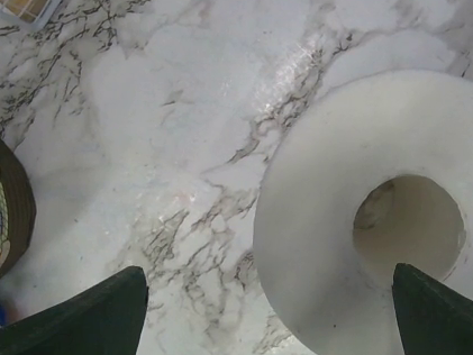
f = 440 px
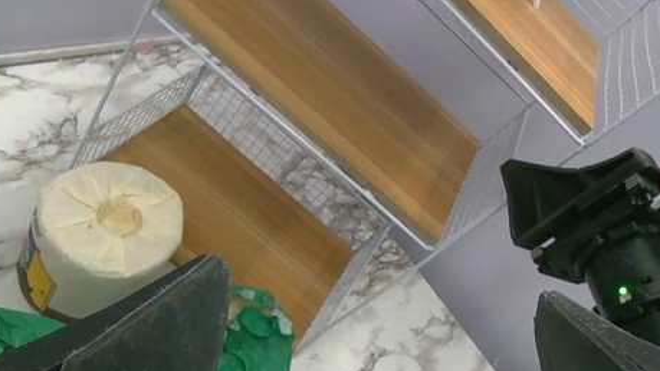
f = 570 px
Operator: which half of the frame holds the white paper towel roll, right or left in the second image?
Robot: left
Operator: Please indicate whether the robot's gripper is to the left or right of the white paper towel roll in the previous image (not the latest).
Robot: left
